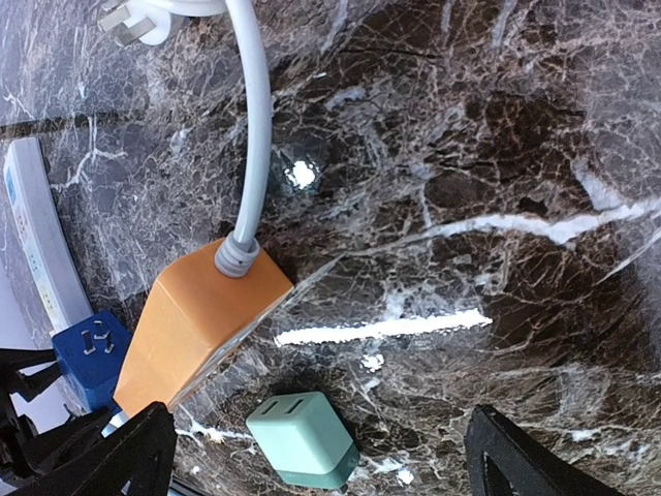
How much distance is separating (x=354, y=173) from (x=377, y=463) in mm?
142

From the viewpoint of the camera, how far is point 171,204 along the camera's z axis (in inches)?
6.72

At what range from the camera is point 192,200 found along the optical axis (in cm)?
16.2

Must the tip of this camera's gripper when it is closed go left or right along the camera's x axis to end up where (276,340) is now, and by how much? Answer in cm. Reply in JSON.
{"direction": "left", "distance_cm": 2.1}

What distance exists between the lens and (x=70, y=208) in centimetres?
24.7

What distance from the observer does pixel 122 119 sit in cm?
17.4

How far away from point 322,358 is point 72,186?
238 mm

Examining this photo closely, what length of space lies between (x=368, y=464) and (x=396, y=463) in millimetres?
17

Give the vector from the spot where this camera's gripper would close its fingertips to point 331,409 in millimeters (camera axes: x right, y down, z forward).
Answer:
(4, 23, 60)

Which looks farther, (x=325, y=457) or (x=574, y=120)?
(x=325, y=457)

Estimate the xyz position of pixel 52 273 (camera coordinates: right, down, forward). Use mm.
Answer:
(-241, 22, 254)

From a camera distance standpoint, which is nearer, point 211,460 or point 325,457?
point 325,457

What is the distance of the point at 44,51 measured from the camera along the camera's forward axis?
213mm

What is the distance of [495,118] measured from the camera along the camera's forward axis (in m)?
0.09

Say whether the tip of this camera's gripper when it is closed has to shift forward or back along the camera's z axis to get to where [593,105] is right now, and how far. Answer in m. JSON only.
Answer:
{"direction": "back", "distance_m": 0.021}

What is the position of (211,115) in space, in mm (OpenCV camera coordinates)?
(-47, -57, 140)

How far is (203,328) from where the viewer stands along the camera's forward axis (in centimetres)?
10.8

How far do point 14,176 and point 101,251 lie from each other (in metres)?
0.14

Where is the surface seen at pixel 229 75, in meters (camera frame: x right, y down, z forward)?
(-0.037, -0.070, 0.129)

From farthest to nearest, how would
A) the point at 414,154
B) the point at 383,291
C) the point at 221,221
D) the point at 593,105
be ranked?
1. the point at 221,221
2. the point at 383,291
3. the point at 414,154
4. the point at 593,105

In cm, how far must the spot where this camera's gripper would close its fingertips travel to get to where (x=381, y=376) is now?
5.1

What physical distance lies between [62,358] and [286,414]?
18.6cm

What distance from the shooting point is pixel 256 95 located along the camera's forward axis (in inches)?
3.73

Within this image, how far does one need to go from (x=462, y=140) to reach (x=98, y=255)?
10.31 inches

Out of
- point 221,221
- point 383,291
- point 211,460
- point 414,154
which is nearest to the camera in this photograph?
point 414,154

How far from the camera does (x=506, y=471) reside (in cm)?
6.8

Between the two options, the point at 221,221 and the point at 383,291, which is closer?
the point at 383,291
